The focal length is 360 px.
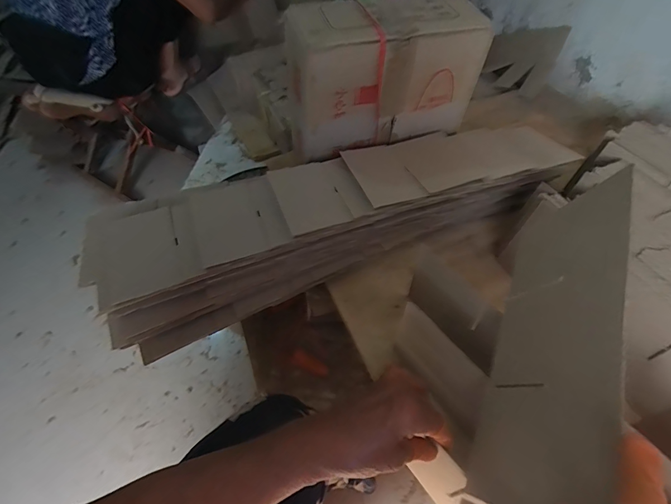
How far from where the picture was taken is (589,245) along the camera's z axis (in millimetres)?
290

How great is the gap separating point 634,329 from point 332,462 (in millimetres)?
404

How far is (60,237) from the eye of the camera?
109.2 centimetres

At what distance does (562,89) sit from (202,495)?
3.379 ft

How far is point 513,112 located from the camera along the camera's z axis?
864 millimetres

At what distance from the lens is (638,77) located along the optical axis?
728 mm

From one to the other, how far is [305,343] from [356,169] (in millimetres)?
295

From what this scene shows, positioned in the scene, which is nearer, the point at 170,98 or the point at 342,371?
the point at 342,371

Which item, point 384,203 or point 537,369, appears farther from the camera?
point 384,203

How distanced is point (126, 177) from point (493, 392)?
3.877ft

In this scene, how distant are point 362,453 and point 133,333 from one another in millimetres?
346

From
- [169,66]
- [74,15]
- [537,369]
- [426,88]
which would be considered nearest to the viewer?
[537,369]

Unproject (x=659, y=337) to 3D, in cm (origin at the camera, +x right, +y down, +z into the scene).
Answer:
(37.7, 9.9, 42.4)

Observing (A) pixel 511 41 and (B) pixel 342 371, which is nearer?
(B) pixel 342 371

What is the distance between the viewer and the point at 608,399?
0.710 ft

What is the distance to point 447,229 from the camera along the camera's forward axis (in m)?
0.633

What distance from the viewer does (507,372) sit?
32.0cm

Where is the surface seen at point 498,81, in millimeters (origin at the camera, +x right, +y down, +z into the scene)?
(403, -422, 900)

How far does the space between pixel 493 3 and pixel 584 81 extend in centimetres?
33.0

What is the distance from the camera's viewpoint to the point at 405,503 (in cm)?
70.4

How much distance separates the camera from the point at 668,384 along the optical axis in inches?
16.86

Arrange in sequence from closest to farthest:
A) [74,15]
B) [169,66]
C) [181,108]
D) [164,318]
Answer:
[164,318], [74,15], [169,66], [181,108]

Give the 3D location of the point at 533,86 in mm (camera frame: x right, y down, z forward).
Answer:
(463, -386, 851)
